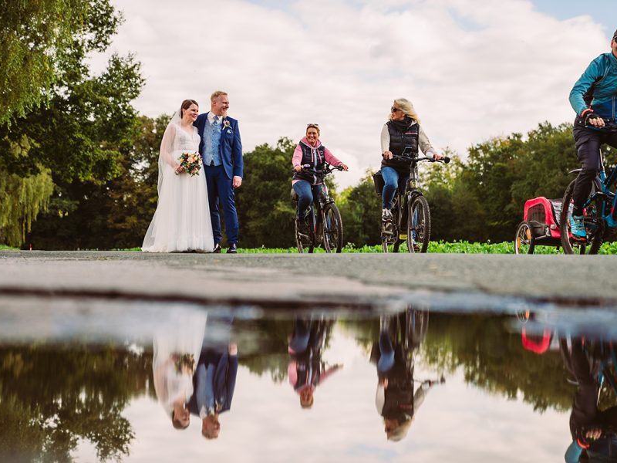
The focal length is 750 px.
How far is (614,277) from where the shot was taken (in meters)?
2.90

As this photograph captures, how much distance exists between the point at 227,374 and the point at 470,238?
198 feet

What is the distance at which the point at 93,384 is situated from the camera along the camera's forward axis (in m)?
1.26

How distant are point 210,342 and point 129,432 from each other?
0.47 meters

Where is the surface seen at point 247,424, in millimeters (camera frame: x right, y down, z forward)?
(-91, 291, 1125)

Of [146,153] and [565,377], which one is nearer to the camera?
[565,377]

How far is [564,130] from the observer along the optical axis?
62.3 m

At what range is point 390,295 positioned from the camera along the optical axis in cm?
227

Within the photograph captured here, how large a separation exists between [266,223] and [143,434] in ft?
192

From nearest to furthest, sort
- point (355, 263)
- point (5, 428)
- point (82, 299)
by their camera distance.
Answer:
point (5, 428) → point (82, 299) → point (355, 263)

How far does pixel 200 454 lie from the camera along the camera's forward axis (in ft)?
3.40

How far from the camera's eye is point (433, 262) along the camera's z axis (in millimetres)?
4070

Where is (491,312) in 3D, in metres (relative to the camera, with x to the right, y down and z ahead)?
(0.48, 0.21, 1.94)

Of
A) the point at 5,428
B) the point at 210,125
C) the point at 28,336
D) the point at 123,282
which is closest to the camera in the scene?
the point at 5,428

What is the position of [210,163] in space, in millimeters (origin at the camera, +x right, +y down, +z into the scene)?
(-1353, -929, 10299)

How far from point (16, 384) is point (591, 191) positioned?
7654 millimetres

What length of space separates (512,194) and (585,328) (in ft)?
189

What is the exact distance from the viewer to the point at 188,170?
10.2m

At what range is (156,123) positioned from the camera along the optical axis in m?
61.6

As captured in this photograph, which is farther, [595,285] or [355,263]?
[355,263]

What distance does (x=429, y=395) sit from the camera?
48.7 inches

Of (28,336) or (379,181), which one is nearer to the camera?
(28,336)

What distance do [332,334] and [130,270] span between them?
7.51 ft
